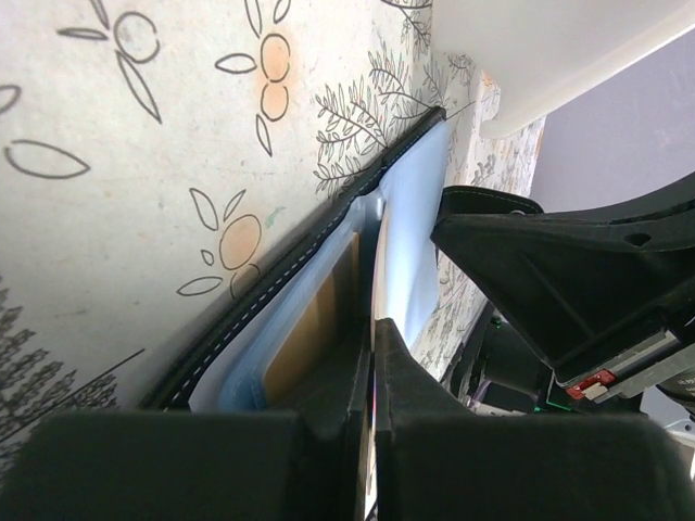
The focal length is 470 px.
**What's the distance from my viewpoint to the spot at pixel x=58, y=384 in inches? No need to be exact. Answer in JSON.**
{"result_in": 3}

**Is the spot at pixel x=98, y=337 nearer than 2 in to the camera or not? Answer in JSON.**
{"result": false}

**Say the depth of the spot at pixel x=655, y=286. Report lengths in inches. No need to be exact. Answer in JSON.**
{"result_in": 7}

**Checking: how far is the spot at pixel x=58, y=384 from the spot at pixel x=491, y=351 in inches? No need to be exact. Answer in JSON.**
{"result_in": 17}

